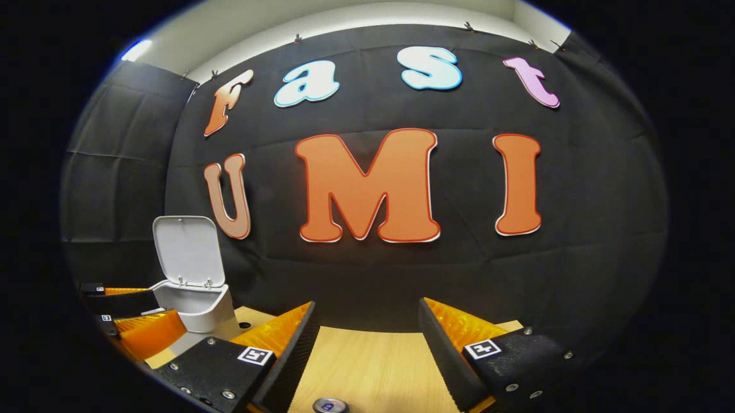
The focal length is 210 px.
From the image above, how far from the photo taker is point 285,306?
60.8 centimetres

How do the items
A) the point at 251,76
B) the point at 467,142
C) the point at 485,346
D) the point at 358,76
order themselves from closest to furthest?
the point at 485,346
the point at 467,142
the point at 358,76
the point at 251,76

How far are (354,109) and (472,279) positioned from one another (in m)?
0.616

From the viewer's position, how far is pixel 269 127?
0.559 m

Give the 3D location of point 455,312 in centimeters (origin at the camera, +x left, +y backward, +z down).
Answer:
(-5.8, -10.8, 7.7)

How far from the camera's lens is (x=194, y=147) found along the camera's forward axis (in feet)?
2.127

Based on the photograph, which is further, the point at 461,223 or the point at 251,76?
the point at 251,76

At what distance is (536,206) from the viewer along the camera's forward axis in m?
0.422

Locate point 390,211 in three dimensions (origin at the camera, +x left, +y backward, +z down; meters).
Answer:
(-0.055, -0.494, 0.014)

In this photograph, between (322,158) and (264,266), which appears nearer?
(322,158)

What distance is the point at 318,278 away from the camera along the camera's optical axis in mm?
563

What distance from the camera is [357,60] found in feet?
1.657

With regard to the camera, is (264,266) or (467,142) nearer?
(467,142)

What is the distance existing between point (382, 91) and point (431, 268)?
55.8 cm

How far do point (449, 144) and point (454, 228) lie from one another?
0.768 feet

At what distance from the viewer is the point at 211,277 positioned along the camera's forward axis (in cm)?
37.3

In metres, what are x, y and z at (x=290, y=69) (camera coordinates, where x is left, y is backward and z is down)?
(0.274, -0.556, -0.573)

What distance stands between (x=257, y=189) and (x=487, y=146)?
670 millimetres

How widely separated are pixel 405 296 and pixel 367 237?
0.226 meters

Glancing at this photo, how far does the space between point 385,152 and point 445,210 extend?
214mm

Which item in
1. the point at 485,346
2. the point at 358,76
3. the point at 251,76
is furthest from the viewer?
the point at 251,76

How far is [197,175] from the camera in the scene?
2.108 feet

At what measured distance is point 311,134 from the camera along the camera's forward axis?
52.9cm
